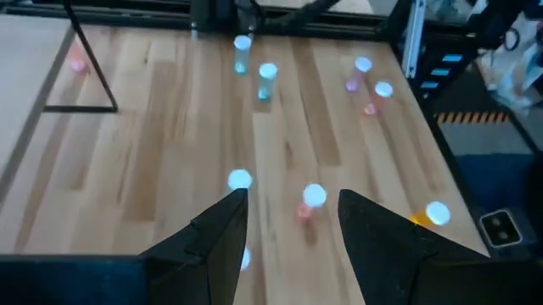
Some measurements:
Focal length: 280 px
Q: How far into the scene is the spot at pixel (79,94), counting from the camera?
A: Close to 0.415 m.
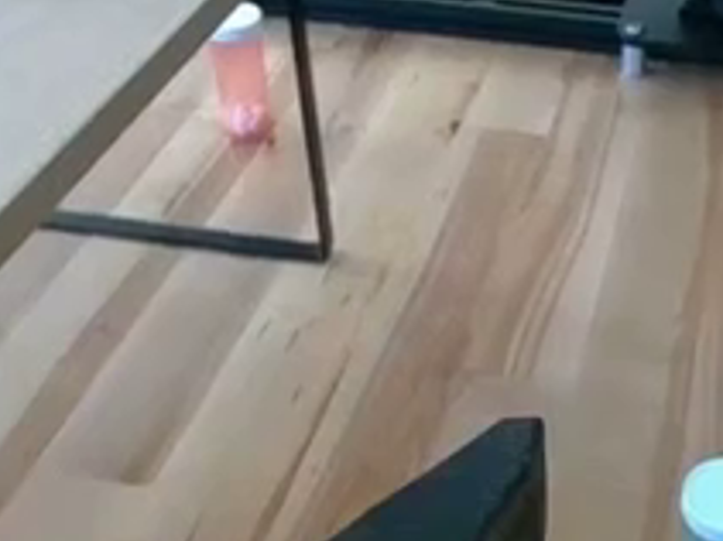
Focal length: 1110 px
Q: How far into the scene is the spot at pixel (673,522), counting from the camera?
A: Close to 0.363 m.
